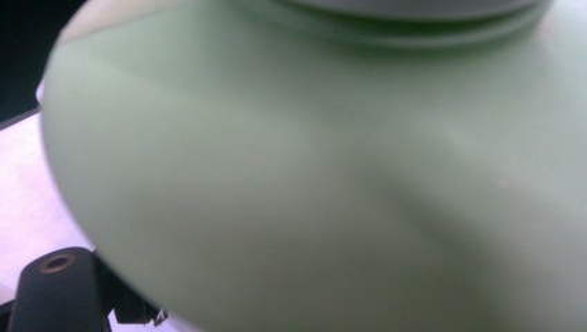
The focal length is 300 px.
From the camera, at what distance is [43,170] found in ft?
1.046

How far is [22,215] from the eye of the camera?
286 mm

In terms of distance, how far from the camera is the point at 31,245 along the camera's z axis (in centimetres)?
26.8

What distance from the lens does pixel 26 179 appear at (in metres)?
0.312

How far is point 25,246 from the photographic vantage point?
0.878 feet

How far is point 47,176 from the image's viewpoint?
31.5cm
